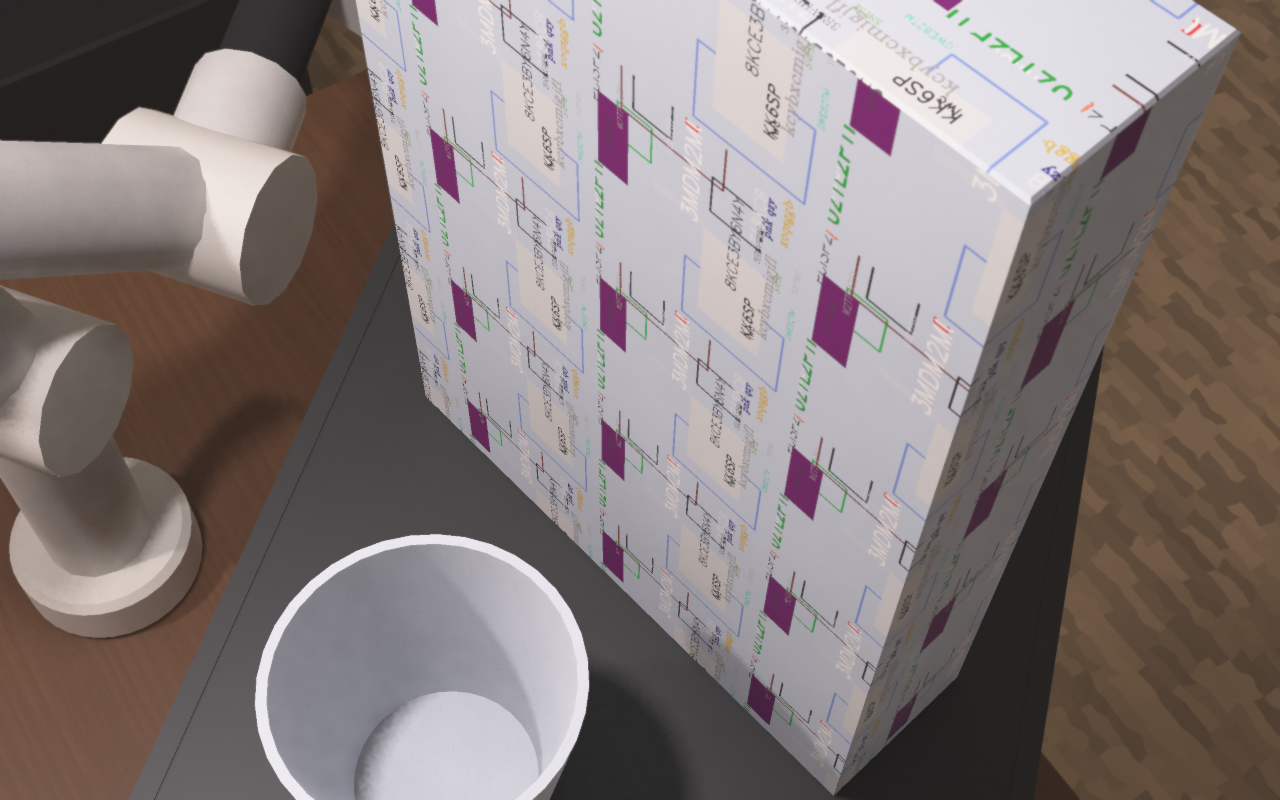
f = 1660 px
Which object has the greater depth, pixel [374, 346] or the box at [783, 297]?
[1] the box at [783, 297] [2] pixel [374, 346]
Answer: [2] pixel [374, 346]
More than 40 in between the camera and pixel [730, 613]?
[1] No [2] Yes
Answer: [1] No
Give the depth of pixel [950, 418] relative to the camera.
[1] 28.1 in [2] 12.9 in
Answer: [2] 12.9 in
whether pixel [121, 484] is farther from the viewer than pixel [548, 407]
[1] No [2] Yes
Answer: [2] Yes
